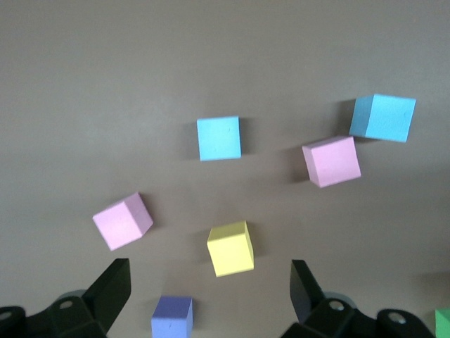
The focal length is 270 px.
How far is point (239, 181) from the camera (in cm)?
47.0
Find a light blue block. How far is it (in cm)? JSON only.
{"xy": [219, 139], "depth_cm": 40.0}
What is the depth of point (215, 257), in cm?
43.0
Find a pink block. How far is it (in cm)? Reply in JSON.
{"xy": [124, 222], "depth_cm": 43.0}
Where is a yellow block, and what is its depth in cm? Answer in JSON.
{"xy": [230, 248], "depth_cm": 42.7}
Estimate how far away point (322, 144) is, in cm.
41.4
